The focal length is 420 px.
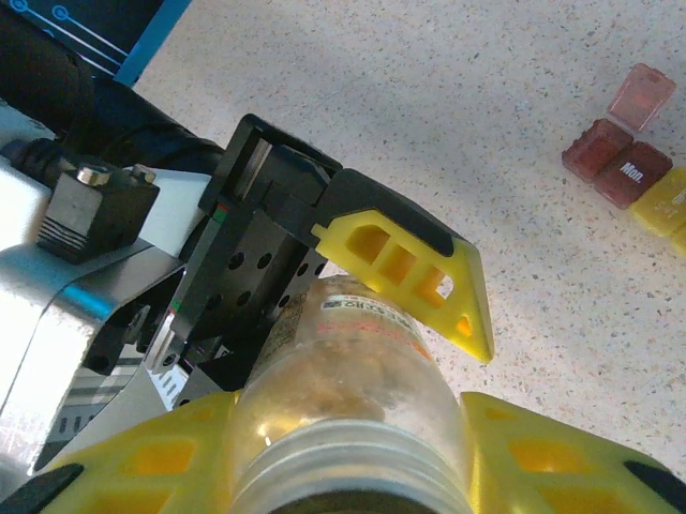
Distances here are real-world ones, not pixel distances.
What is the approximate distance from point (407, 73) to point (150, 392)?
1.439ft

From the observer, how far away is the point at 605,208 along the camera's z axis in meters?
0.296

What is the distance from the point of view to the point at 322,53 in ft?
1.440

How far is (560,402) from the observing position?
0.289 m

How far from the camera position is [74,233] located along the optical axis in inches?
3.02

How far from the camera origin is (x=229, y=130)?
1.586ft

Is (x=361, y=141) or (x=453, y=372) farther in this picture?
(x=361, y=141)

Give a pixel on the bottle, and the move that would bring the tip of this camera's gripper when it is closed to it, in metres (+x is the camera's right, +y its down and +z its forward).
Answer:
(354, 375), offset (0.000, -0.014, -0.016)

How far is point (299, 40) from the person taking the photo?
0.457m

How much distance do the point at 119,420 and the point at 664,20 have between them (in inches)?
25.31

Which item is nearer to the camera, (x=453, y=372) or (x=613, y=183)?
(x=613, y=183)

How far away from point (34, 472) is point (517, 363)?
0.964ft

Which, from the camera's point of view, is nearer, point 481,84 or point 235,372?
point 235,372

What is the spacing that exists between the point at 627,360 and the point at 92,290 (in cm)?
31.3

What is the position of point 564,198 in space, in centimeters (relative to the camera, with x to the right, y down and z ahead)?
(16.3, -4.7, 30.9)

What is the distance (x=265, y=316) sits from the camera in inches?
6.82

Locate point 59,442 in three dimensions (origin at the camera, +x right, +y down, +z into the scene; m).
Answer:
(-0.059, 0.037, 0.085)

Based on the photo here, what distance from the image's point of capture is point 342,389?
74mm
